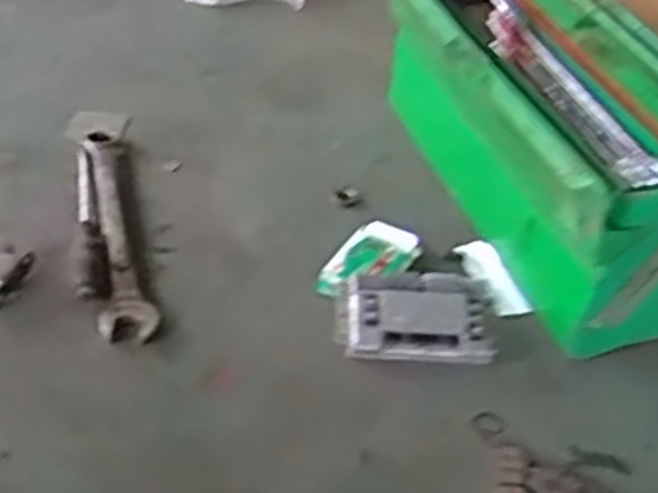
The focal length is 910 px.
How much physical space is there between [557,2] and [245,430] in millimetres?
634

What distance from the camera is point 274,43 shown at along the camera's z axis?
1.512 metres

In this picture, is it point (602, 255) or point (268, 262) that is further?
point (268, 262)

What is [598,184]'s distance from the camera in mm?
839

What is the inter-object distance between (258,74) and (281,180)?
314 mm

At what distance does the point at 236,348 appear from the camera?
974 mm

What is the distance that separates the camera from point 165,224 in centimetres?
113.8

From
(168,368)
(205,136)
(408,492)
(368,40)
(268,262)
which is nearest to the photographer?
(408,492)

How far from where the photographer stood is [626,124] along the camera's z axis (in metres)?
1.003

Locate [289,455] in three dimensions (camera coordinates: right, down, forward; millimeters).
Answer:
(-38, 201, 867)

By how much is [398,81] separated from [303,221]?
31.8cm

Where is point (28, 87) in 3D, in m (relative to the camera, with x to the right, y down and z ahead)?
(-0.447, -0.236, 1.349)

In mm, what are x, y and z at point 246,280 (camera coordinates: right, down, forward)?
(-96, 39, 1049)

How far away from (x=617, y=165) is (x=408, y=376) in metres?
0.303

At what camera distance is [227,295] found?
1.034 m

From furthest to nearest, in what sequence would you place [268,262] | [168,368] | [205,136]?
[205,136], [268,262], [168,368]

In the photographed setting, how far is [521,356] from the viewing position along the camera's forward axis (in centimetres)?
100.6

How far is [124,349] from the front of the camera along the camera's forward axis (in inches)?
37.40

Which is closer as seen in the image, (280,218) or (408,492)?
(408,492)

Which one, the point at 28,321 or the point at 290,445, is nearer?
the point at 290,445

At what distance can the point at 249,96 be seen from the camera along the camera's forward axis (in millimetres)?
1398

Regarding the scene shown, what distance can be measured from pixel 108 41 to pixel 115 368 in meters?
0.718

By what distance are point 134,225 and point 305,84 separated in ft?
1.390
